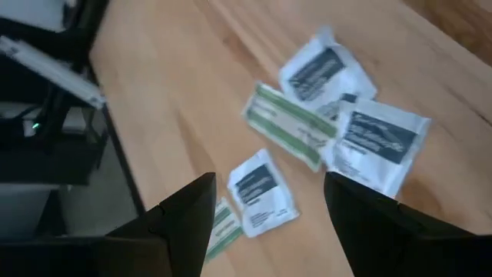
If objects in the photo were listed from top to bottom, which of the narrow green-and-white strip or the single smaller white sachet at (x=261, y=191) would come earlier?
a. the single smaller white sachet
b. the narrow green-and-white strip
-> b
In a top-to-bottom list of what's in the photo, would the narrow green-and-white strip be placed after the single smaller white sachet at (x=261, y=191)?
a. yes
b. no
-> b
